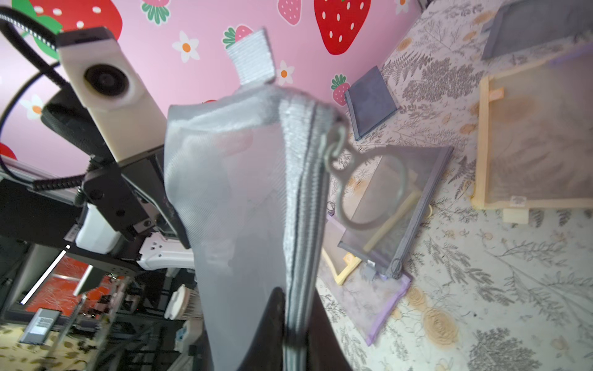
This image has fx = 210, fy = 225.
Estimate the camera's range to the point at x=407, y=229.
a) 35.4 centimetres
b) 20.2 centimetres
a)
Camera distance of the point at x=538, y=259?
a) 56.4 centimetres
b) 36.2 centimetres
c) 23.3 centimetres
c)
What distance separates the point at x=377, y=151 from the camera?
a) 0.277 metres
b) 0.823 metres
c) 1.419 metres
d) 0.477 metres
d)
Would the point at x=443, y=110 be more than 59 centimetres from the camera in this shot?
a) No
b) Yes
a)
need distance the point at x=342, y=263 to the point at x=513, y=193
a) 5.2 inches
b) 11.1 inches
b)
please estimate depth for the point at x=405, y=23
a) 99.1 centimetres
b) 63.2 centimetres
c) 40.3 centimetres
b)
